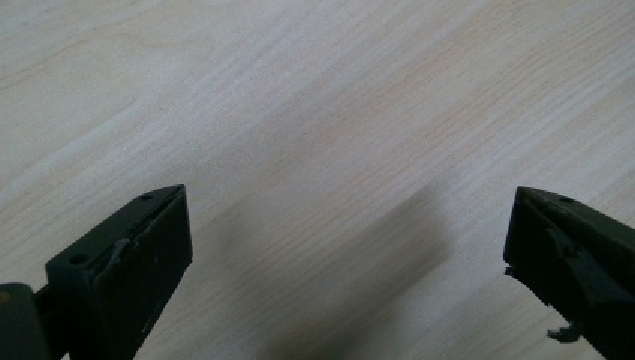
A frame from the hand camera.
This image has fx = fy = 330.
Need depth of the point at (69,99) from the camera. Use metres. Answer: About 0.113 m.
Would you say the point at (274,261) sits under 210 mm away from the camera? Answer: yes
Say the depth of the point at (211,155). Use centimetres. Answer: Its depth is about 11.4 cm.
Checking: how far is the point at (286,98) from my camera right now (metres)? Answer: 0.117 m.
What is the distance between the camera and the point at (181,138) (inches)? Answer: Roughly 4.5 in from the viewpoint.
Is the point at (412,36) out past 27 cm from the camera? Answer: no
